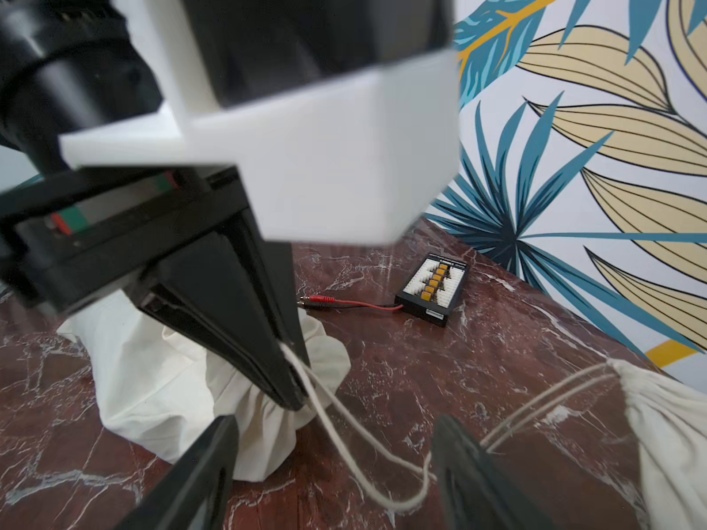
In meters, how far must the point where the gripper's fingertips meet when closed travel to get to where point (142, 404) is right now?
0.152

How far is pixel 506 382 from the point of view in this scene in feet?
1.019

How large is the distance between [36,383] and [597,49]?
677 millimetres

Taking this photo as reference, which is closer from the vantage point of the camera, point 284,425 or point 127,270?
point 127,270

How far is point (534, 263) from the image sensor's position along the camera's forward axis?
0.468 m

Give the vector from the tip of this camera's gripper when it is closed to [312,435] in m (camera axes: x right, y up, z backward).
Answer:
(-0.029, -0.081, -0.148)

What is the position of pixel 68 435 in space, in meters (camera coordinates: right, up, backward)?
(-0.226, -0.126, -0.222)

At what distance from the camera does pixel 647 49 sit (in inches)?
13.00

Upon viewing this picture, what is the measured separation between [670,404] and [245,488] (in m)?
0.247

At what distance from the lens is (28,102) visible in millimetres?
79

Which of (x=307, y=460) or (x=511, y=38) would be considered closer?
(x=307, y=460)

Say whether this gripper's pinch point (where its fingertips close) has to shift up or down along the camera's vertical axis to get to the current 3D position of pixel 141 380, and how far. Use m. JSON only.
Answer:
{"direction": "down", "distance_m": 0.020}

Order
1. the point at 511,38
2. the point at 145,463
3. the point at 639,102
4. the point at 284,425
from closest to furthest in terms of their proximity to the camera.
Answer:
the point at 284,425 < the point at 145,463 < the point at 639,102 < the point at 511,38

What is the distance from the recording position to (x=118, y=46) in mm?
87

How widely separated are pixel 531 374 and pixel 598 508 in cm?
11.4

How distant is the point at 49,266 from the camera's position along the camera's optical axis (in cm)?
6.3

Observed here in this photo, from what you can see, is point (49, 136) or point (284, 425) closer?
point (49, 136)

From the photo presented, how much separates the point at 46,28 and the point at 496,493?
0.521 ft

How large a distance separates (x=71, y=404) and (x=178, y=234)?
0.909 ft

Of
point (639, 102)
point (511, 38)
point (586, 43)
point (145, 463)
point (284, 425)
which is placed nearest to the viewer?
point (284, 425)

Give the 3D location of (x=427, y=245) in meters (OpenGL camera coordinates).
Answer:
(0.136, 0.035, -0.567)

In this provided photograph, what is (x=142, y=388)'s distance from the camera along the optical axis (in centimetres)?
18.2

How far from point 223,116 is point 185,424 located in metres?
0.187

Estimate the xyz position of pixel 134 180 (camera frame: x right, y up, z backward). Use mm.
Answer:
(-61, 22, -78)

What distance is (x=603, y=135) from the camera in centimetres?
37.3

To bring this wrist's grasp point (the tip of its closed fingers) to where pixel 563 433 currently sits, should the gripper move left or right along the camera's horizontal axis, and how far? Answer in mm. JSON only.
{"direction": "right", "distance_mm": 185}

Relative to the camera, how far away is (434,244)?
22.58 inches
